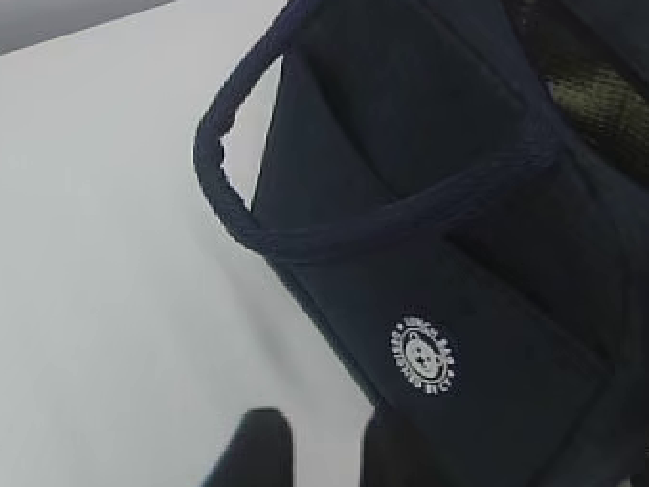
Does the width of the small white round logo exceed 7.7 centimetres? No
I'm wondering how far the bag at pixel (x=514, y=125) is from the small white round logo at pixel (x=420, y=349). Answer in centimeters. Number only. 10.8
